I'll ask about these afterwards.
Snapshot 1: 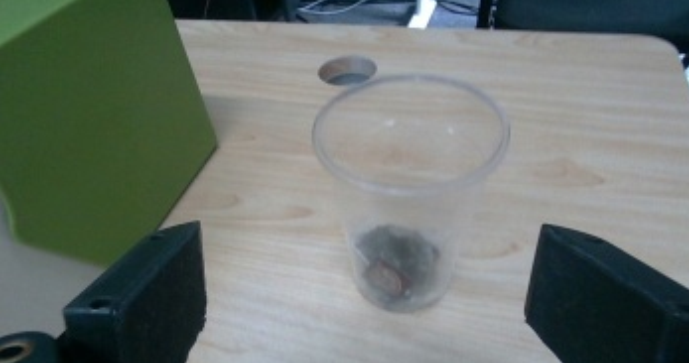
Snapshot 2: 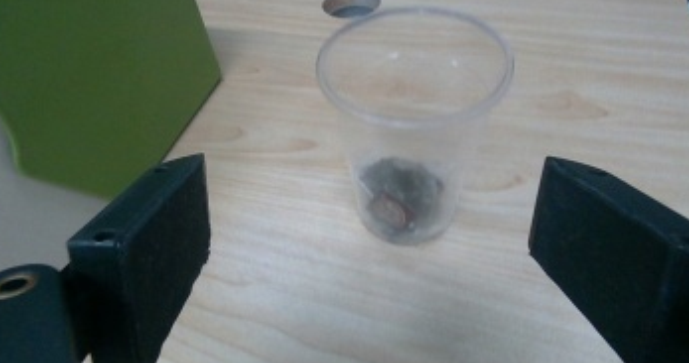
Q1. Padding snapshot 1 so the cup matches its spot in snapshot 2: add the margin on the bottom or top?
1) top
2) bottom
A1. 2

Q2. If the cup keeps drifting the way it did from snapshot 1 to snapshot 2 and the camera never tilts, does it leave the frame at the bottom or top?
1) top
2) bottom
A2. 1

